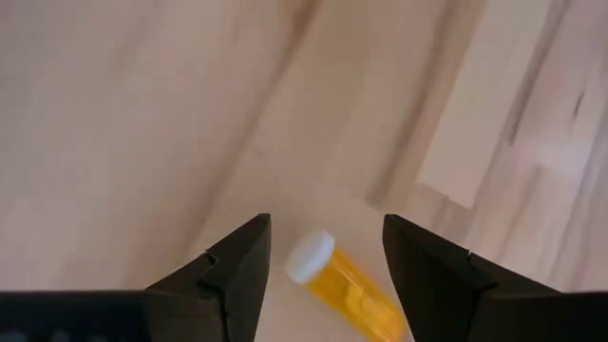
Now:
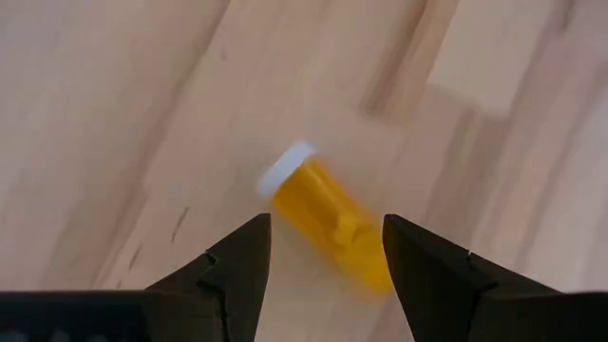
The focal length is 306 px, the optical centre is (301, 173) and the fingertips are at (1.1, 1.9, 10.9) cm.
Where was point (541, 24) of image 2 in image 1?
[498, 136]
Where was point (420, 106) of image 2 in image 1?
[409, 199]
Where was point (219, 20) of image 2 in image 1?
[260, 114]
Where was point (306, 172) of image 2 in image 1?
[335, 266]
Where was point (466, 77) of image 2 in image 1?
[444, 176]
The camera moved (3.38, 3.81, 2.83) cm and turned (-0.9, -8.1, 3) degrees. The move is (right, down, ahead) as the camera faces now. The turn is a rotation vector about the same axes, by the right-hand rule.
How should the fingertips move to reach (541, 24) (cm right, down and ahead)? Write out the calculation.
In image 1: (498, 136)
Lens distortion: small
Without the rotation = (498, 136) rotated by (0.9, 8.1, -3) degrees = (564, 114)
Parallax in y = 114 - 24 = 90 px
Pixels from centre = 114 - 173 = -59 px
Depth = (focal length × move down - pixels from centre × move ahead) / parallax = (306 × 3.81 - (-59) × 2.83) / 90 = (1165.86 - (-166.97)) / 90 = 1332.83 / 90 = 14.8 cm
Right of the camera ≈ 11.8 cm
Down from the camera ≈ -7.4 cm
Offset = (right, down, depth) - fingertips = (11.8, -7.4, 14.8) - (1.1, 1.9, 10.9) = (10.7, -9.3, 3.9) cm
Would closing now pinch that exact spot? no
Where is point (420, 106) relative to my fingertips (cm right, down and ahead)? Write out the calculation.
In image 1: (409, 199)
Lens distortion: small
Without the rotation = (409, 199) rotated by (0.9, 8.1, -3) degrees = (462, 188)
Parallax in y = 188 - 106 = 82 px
Pixels from centre = 188 - 173 = 15 px
Depth = (focal length × move down - pixels from centre × move ahead) / parallax = (306 × 3.81 - 15 × 2.83) / 82 = (1165.86 - 42.45) / 82 = 1123.41 / 82 = 13.7 cm
Right of the camera = (x - centre x) × depth / focal length = (420 - 301) × 13.7 / 306 = 5.3 cm
Down from the camera = (y - centre y) × depth / focal length = (106 - 173) × 13.7 / 306 = -3.0 cm
Offset = (right, down, depth) - fingertips = (5.3, -3.0, 13.7) - (1.1, 1.9, 10.9) = (4.2, -4.9, 2.8) cm
Would closing now pinch that exact spot? no
